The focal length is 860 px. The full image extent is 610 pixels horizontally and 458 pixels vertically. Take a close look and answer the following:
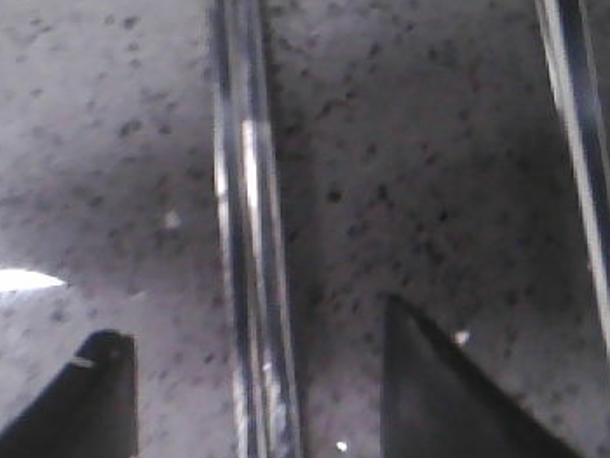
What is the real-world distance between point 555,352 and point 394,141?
51 mm

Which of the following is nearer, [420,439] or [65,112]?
[420,439]

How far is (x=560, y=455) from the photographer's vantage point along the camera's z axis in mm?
84

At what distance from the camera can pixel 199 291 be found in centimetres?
15.9

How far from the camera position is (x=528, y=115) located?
158 mm

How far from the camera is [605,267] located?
0.17m

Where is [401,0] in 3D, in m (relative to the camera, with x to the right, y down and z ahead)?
(0.017, -0.041, 0.151)

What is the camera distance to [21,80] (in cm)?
14.8

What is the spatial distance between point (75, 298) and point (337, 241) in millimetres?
49

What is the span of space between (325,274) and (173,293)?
1.11 inches

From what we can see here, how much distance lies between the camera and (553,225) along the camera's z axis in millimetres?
163

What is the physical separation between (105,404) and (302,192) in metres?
0.07

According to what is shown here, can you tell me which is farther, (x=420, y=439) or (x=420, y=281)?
(x=420, y=281)

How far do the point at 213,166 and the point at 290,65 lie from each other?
0.02m

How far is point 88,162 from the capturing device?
15.2cm

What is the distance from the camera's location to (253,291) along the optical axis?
159 millimetres

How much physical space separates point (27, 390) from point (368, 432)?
0.212 feet

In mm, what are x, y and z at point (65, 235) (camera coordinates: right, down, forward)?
(-44, 1, 155)

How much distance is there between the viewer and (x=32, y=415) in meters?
0.09

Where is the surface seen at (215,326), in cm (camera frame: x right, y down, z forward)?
(-1.7, 1.8, 16.1)

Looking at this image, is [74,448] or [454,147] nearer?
[74,448]
